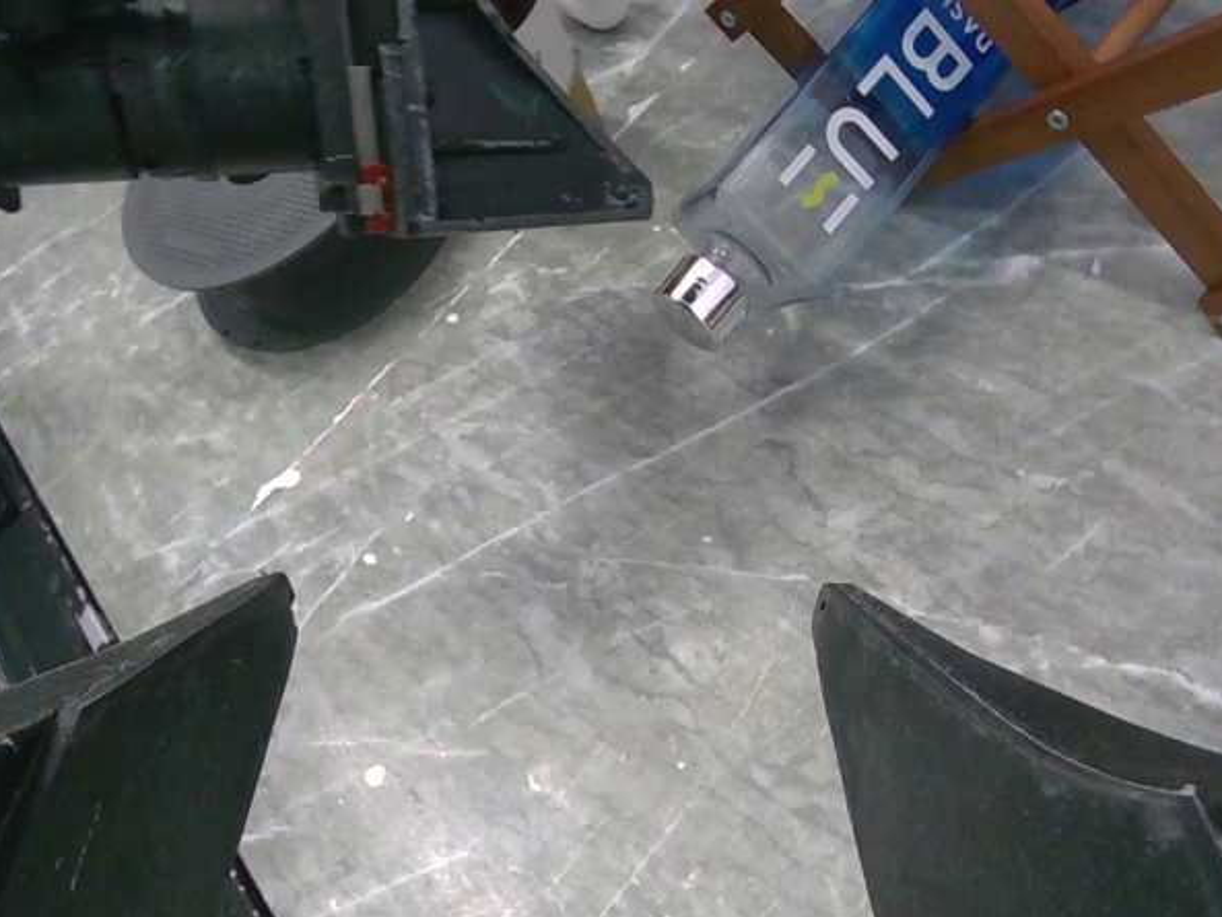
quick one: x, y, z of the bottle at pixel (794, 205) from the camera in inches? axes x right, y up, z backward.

[3.1, 4.2, -13.1]

